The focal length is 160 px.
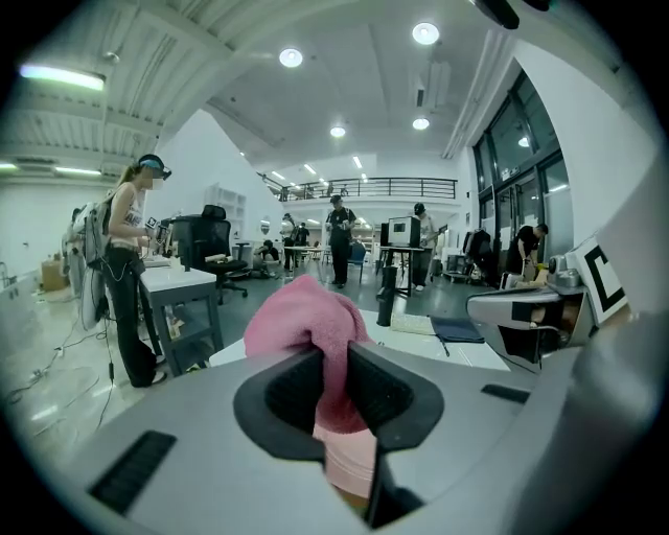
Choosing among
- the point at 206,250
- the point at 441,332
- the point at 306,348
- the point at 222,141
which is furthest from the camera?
the point at 222,141

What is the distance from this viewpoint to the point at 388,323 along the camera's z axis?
0.450m

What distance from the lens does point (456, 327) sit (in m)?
0.399

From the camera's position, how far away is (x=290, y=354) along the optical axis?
80 mm

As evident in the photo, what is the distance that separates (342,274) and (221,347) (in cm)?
233.3

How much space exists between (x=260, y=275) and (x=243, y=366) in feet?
10.833

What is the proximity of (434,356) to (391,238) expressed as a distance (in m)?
2.505

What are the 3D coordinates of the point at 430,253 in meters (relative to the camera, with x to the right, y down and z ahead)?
(1.863, -0.225, 2.782)

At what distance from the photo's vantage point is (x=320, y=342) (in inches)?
3.67

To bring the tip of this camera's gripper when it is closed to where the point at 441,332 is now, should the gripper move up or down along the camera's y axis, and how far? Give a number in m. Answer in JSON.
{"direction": "down", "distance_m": 0.141}

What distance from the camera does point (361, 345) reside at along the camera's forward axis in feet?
0.307

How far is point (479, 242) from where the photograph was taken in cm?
321.0

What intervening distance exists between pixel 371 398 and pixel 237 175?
4.568 metres

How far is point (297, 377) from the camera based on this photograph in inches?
2.84

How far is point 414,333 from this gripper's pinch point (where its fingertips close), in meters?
0.395

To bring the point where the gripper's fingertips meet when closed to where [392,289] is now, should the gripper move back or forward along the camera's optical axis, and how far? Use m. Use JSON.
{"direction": "forward", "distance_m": 0.331}

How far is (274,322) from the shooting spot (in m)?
0.105

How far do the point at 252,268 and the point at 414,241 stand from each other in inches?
124.62

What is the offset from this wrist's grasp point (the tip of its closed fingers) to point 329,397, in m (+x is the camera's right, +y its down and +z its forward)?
(-0.010, 0.039, -0.018)

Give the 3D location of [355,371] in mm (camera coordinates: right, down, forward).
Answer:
(14, 67, 89)

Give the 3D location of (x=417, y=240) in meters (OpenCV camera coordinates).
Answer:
(1.374, -0.396, 2.401)

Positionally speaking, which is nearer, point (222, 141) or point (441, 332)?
point (441, 332)

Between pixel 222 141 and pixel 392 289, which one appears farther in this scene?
pixel 222 141

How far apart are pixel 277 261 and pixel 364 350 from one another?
3407 mm

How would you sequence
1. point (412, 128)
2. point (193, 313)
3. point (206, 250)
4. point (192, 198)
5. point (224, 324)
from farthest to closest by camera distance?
point (412, 128) > point (192, 198) > point (206, 250) > point (224, 324) > point (193, 313)

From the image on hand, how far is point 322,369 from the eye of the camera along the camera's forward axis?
0.302 ft

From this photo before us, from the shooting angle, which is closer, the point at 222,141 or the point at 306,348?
the point at 306,348
